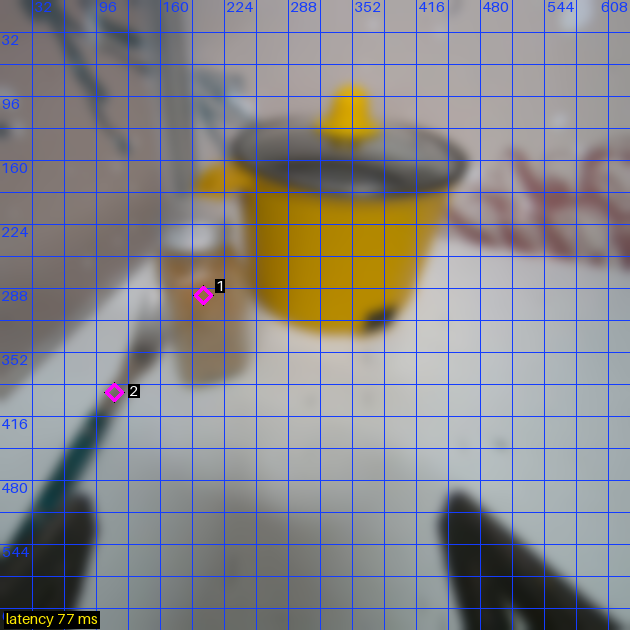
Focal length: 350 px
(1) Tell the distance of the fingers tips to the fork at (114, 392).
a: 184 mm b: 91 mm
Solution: a
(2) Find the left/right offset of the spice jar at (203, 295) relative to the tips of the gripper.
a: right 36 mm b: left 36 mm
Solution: b
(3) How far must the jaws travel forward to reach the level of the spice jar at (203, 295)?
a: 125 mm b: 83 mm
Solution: a
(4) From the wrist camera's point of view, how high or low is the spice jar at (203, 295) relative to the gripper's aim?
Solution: Up 1 mm
